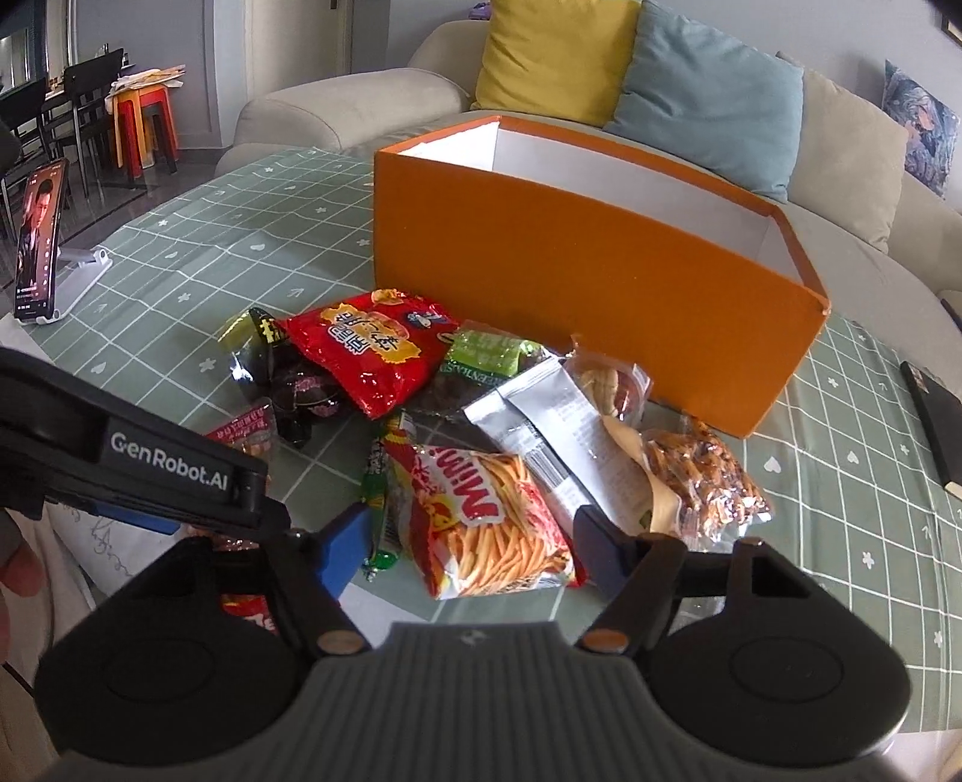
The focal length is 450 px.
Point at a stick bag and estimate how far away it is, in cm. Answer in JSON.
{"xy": [487, 518], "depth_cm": 15.7}
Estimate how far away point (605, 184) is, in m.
0.392
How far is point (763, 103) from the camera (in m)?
0.676
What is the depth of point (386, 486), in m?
0.197
